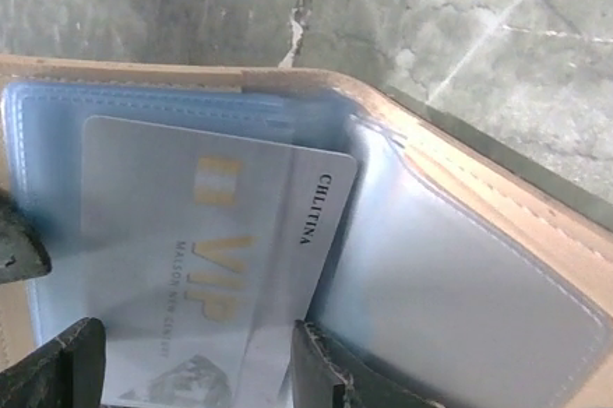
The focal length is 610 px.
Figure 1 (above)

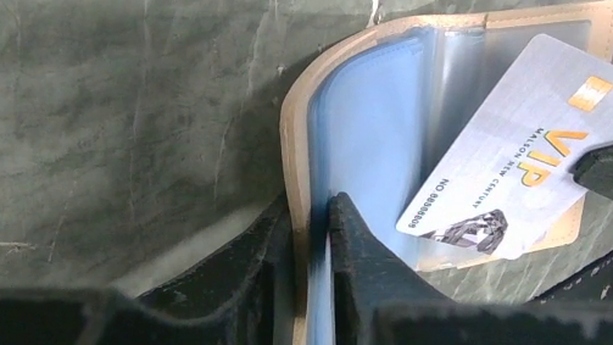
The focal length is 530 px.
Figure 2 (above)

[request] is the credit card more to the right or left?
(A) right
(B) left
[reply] (A)
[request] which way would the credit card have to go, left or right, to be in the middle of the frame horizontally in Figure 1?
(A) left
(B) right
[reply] (B)
